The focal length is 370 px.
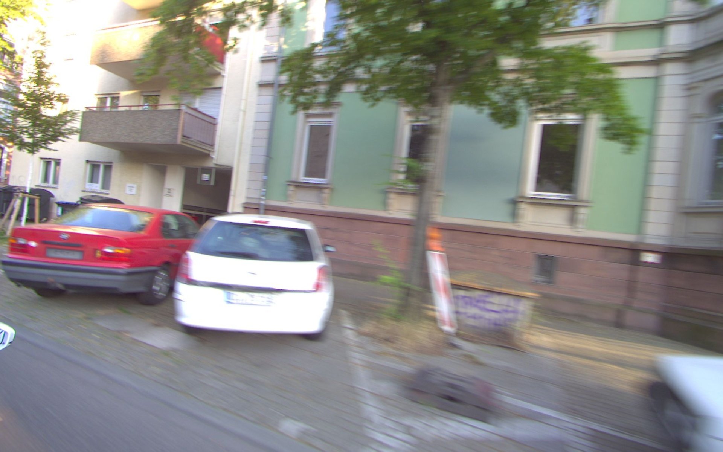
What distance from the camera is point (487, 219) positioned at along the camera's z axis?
924 cm

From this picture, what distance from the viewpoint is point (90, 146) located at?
51.7ft

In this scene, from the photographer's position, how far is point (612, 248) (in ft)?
26.6

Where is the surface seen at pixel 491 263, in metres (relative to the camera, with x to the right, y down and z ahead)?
(3.15, 0.64, 9.08)

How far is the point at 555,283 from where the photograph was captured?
8508 mm

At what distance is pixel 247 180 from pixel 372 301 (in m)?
6.91

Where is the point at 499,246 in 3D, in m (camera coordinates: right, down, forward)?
(3.30, 0.24, 9.04)

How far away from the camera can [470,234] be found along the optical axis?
9316 millimetres

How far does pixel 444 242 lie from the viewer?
9.57 meters

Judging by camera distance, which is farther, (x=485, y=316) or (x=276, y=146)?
(x=276, y=146)

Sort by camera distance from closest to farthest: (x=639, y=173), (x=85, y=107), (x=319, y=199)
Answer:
(x=639, y=173)
(x=319, y=199)
(x=85, y=107)

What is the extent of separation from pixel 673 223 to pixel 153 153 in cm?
1609

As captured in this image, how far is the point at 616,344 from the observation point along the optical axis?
6490mm

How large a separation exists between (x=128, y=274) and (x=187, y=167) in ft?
33.9

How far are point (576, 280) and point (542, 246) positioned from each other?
3.26ft

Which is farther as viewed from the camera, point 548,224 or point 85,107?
point 85,107

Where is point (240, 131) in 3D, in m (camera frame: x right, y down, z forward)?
(-4.11, -3.38, 12.43)

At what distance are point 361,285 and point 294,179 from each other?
419cm

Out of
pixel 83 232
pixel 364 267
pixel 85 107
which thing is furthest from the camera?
pixel 85 107

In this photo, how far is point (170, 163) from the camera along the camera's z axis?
1381cm

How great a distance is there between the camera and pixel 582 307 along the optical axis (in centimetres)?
813

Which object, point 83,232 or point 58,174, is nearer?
point 83,232

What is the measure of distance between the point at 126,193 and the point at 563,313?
1559 centimetres
